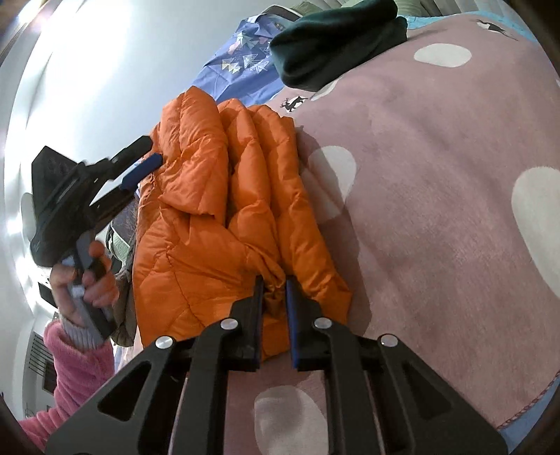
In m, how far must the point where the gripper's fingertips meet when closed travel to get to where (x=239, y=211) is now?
0.052

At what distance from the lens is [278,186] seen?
0.457 ft

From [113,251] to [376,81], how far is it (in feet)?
6.899

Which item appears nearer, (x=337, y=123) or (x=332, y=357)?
(x=332, y=357)

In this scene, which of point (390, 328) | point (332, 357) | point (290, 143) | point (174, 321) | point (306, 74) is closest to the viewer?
point (332, 357)

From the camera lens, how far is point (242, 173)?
0.457 feet

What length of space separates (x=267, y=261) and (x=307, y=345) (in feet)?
0.174

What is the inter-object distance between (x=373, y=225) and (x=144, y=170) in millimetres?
201

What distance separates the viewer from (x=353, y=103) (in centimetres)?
18.4

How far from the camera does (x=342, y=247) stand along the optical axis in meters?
0.133

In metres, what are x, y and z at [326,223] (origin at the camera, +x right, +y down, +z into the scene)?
(0.036, -0.002, 0.151)

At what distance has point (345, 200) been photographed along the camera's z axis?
5.75 inches

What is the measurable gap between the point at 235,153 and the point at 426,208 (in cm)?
13.6

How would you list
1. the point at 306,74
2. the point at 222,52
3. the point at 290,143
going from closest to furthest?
the point at 290,143 → the point at 306,74 → the point at 222,52

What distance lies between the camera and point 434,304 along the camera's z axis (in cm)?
7.4

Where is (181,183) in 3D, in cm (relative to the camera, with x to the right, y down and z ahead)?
(-6.5, -2.9, 13.4)

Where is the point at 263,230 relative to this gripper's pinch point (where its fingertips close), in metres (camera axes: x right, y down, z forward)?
(-0.008, -0.034, -0.010)

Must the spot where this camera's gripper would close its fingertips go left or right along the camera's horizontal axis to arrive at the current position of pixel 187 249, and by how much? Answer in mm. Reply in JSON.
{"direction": "left", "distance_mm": 54}

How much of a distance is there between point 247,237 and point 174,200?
5.7 cm

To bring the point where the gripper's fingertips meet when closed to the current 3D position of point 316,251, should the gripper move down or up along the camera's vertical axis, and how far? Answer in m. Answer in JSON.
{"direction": "up", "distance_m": 0.023}

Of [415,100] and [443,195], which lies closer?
[443,195]

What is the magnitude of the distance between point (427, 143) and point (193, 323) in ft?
0.594

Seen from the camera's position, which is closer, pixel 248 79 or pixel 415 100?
pixel 415 100

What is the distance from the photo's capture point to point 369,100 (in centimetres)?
16.5

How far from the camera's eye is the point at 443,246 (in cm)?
8.2

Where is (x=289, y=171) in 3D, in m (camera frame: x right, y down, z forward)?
(0.009, -0.038, 0.144)

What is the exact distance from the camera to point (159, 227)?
0.437 ft
